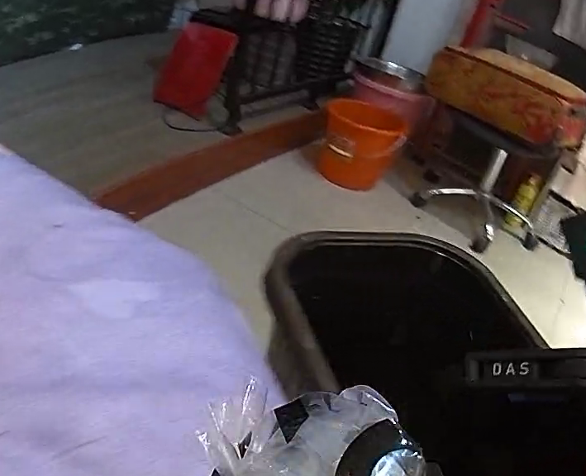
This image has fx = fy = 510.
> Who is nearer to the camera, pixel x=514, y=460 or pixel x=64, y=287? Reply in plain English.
Pixel x=64, y=287, I think.
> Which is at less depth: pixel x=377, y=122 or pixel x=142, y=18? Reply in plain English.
Looks like pixel x=377, y=122.
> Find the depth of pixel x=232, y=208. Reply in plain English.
Its depth is about 1.56 metres.
